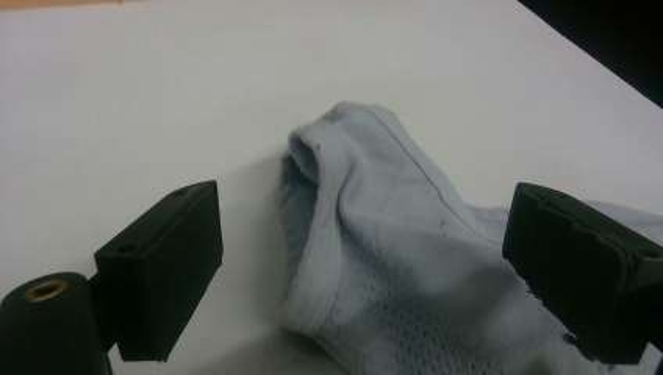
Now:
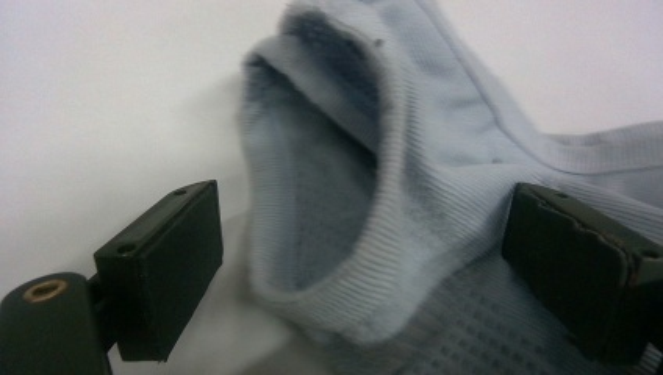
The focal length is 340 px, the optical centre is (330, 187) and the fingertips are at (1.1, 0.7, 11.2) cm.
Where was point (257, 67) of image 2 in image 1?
[288, 162]
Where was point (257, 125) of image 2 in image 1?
[289, 201]
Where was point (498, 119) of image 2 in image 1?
[440, 193]
